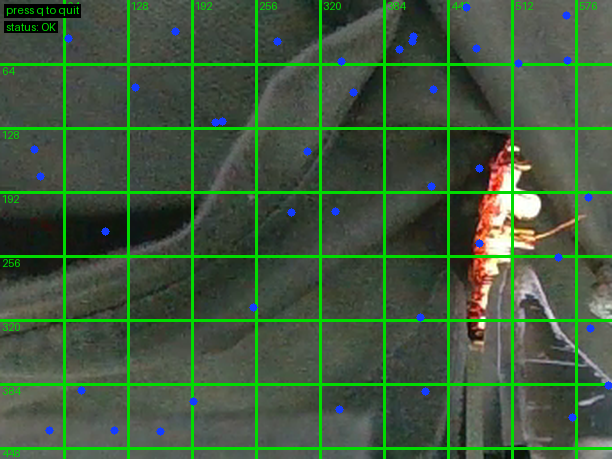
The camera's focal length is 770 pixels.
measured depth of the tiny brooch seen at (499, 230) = 13.4 cm.
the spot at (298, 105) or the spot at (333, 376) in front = The spot at (298, 105).
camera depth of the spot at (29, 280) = 13.0 cm.
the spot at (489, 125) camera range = 14.1 cm.
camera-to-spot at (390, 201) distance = 14.6 cm.
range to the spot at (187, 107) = 13.6 cm.
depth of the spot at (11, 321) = 12.6 cm.
